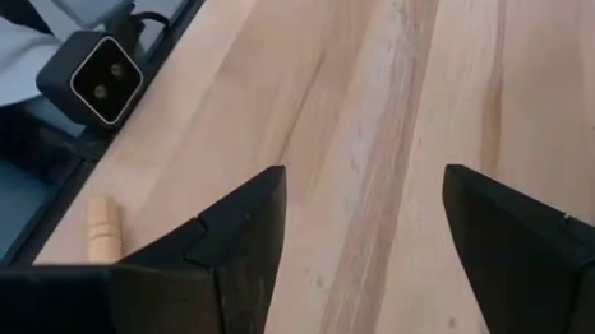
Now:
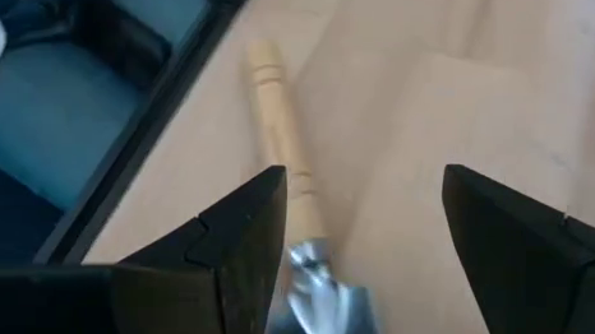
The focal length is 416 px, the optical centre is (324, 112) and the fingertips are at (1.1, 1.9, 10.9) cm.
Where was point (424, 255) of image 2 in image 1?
out of view
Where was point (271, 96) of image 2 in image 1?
[100, 248]
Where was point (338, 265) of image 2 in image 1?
out of view
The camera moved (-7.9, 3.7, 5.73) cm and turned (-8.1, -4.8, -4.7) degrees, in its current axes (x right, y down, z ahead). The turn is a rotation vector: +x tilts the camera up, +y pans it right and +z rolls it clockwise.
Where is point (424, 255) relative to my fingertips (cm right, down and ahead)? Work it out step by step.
Match in image 1: out of view, so can't triangulate
Estimated depth ≈ 14.3 cm
Right of the camera = (x - centre x) · depth / focal length = (424 - 324) · 14.3 / 416 = 3.4 cm
Down from the camera = (y - centre y) · depth / focal length = (255 - 112) · 14.3 / 416 = 4.9 cm
Offset = (right, down, depth) - fingertips = (3.4, 4.9, 14.3) - (1.1, 1.9, 10.9) = (2.3, 3.0, 3.4) cm
Would the fingertips close on that exact spot? no
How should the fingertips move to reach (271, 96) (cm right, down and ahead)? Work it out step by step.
Match in image 1: (100, 248)
Lens distortion: small
With the camera's turn undone = (100, 248) rotated by (8.1, 4.8, 4.7) degrees = (142, 166)
Shift in x = 142 - 271 = -129 px
Pixels from centre = 142 - 324 = -182 px
Depth = (focal length · move right - pixels from centre · move ahead) / shift = (416 · (-7.9) - (-182) · 5.73) / (-129) = (-3286.4 - (-1042.86)) / (-129) = -2243.54 / (-129) = 17.4 cm
Right of the camera = (x - centre x) · depth / focal length = (271 - 324) · 17.4 / 416 = -2.2 cm
Down from the camera = (y - centre y) · depth / focal length = (96 - 112) · 17.4 / 416 = -0.7 cm
Offset = (right, down, depth) - fingertips = (-2.2, -0.7, 17.4) - (1.1, 1.9, 10.9) = (-3.3, -2.6, 6.5) cm
Would the fingertips close on that exact spot? no
